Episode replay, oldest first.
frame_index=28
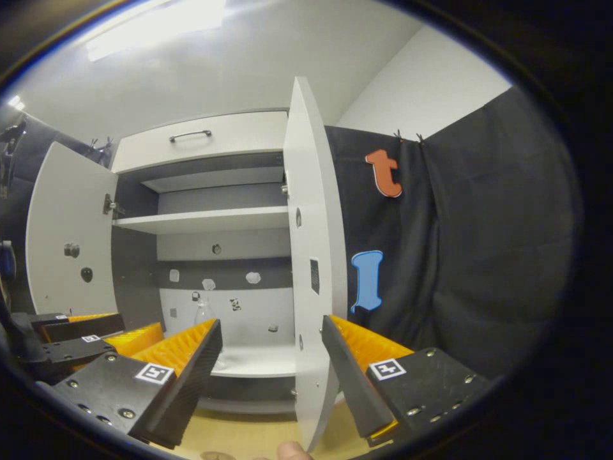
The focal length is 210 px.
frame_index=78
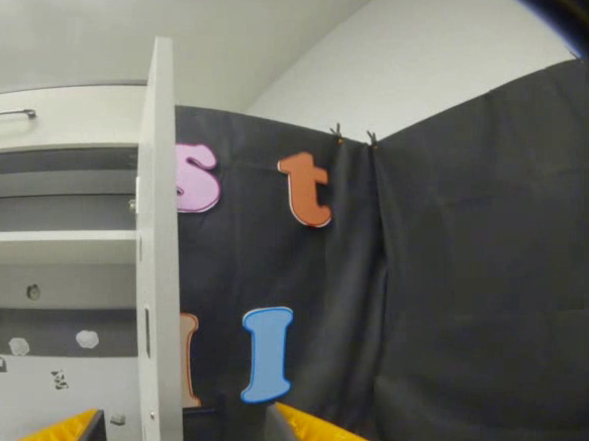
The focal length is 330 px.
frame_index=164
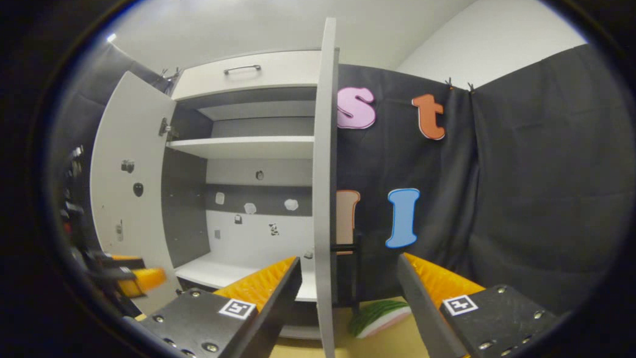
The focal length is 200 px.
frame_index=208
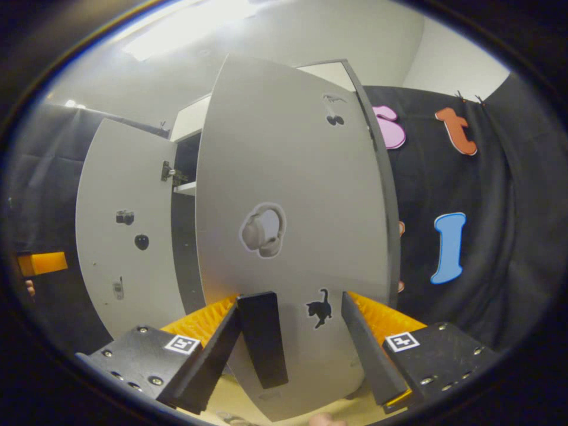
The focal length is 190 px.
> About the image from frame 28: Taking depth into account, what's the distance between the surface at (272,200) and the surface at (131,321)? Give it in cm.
Approximately 65.4 cm
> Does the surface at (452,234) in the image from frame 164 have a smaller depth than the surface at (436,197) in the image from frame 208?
No
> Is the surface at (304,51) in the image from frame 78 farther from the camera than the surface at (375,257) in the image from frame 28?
Yes
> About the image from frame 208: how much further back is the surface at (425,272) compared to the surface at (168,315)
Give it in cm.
Approximately 14.9 cm
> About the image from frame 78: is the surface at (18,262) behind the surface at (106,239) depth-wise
Yes
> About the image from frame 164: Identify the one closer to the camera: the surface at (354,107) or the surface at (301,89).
The surface at (301,89)
